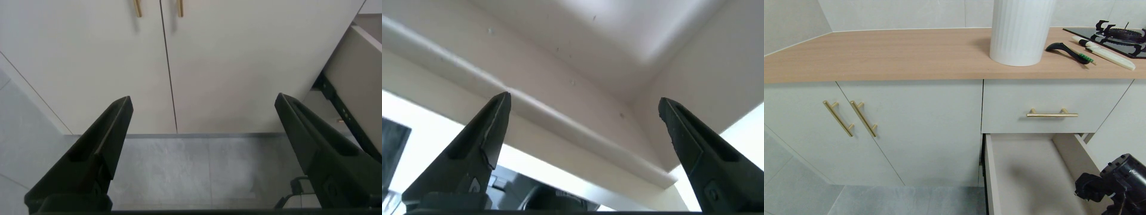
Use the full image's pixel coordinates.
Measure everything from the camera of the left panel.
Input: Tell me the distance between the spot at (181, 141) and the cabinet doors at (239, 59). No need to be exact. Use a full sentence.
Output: Measured point to point, the spot at (181, 141) and the cabinet doors at (239, 59) are 0.45 m apart.
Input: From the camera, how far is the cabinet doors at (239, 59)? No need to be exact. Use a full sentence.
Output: The z-distance from the camera to the cabinet doors at (239, 59) is 0.47 m.
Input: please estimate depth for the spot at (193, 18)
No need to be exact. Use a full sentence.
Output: From the viewpoint of this photo, the spot at (193, 18) is 0.40 m away.
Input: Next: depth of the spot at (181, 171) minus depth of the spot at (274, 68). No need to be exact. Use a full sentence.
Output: The camera's distance to the spot at (181, 171) is greater than its distance to the spot at (274, 68) by 0.23 m.
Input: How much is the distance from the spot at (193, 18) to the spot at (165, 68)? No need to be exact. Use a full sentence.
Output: A string stretched from the spot at (193, 18) to the spot at (165, 68) would measure 0.14 m.
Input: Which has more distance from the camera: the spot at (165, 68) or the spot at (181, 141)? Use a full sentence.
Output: Of the spot at (181, 141) and the spot at (165, 68), the one sitting further away is the spot at (181, 141).
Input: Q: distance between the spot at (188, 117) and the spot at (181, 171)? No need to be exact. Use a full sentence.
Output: In the real scene, the spot at (188, 117) and the spot at (181, 171) are separated by 0.22 m, point to point.
